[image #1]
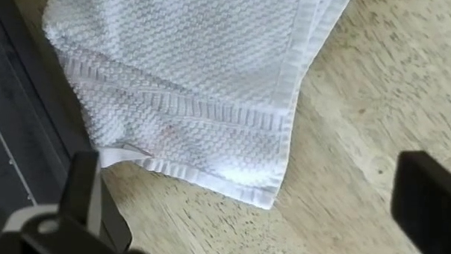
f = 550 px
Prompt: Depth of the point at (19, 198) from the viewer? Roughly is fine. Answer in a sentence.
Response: From where the picture was taken, the point at (19, 198) is about 30 centimetres away.

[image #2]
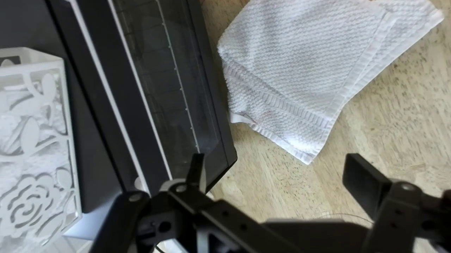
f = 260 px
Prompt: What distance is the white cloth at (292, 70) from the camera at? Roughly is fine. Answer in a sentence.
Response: The photo places the white cloth at (292, 70) at a depth of 31 centimetres.

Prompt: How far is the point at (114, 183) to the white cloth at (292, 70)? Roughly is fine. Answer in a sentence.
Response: The straight-line distance between the point at (114, 183) and the white cloth at (292, 70) is 23 centimetres.

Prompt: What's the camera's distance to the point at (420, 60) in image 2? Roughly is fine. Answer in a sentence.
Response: The z-distance from the camera to the point at (420, 60) in image 2 is 28 centimetres.

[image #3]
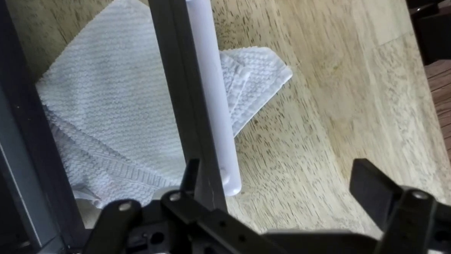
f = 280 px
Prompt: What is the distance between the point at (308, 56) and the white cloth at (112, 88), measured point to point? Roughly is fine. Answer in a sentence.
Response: The 3D distance between the point at (308, 56) and the white cloth at (112, 88) comes to 18 centimetres.

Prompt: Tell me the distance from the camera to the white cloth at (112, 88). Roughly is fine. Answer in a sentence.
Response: The white cloth at (112, 88) has a depth from the camera of 25 centimetres.

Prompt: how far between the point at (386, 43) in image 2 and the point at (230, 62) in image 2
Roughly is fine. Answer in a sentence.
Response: distance from the point at (386, 43) in image 2 to the point at (230, 62) in image 2 is roughly 17 centimetres

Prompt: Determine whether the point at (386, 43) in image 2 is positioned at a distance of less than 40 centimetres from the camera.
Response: Yes

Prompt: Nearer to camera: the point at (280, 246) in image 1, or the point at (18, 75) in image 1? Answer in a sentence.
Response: From the camera's viewpoint, the closer of the point at (280, 246) in image 1 and the point at (18, 75) in image 1 is the point at (18, 75) in image 1.

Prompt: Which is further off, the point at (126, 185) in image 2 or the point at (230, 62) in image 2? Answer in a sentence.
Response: Between the point at (126, 185) in image 2 and the point at (230, 62) in image 2, the more distant from the lens is the point at (230, 62) in image 2.

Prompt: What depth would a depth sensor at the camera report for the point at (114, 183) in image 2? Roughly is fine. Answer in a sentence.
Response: The point at (114, 183) in image 2 sits 21 centimetres from the camera.

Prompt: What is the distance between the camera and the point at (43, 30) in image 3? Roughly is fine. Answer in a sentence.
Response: The z-distance from the camera to the point at (43, 30) in image 3 is 26 centimetres.

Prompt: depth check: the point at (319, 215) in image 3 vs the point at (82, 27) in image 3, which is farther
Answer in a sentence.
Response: In terms of distance to the camera, between the point at (319, 215) in image 3 and the point at (82, 27) in image 3 the larger belongs to the point at (319, 215) in image 3.

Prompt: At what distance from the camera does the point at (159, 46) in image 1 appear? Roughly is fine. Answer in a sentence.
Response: The point at (159, 46) in image 1 sits 35 centimetres from the camera.

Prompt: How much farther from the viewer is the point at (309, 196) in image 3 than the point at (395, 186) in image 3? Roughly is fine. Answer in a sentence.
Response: The depth gap between the point at (395, 186) in image 3 and the farther point at (309, 196) in image 3 is 17 centimetres.

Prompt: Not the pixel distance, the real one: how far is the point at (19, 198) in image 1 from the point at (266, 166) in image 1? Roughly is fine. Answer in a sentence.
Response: Measured in 3D, the distance from the point at (19, 198) in image 1 to the point at (266, 166) in image 1 is 17 centimetres.

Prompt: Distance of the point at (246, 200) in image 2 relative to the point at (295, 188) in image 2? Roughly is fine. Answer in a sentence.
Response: The estimated distance from the point at (246, 200) in image 2 to the point at (295, 188) in image 2 is 9 centimetres.

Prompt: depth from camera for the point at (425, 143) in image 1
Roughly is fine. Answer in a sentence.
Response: Seen from the camera, the point at (425, 143) in image 1 lies at a depth of 39 centimetres.

